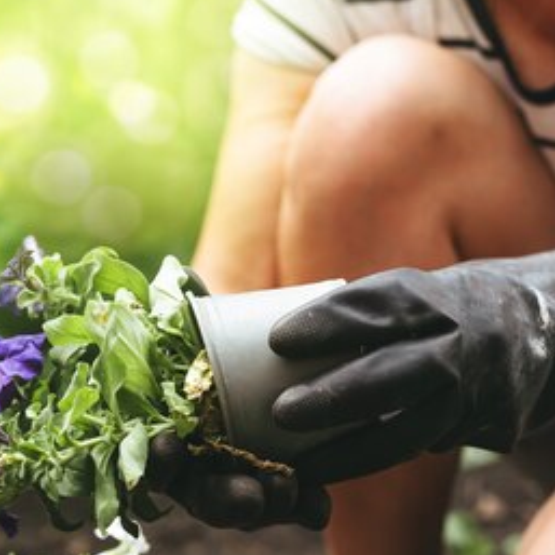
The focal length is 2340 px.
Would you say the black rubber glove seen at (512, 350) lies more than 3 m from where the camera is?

no

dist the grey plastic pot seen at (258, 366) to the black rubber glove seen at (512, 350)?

0.16 m

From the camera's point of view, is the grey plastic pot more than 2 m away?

no

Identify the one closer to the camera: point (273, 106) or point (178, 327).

point (178, 327)

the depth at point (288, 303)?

1.34 m

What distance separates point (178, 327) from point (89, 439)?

0.09 m

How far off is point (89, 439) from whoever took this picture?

1.33 m

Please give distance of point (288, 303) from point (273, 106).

0.49 m

